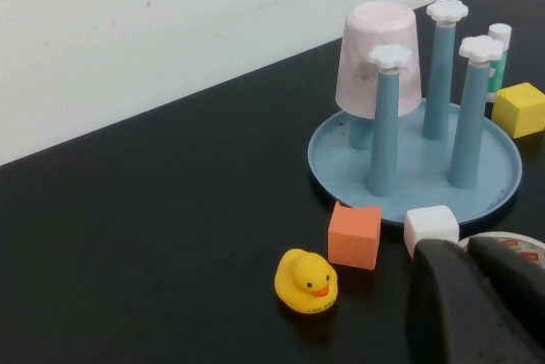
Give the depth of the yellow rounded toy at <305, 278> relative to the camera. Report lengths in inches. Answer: Approximately 16.7 inches.
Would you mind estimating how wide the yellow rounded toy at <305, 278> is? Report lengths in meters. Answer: It's about 0.045 meters across.
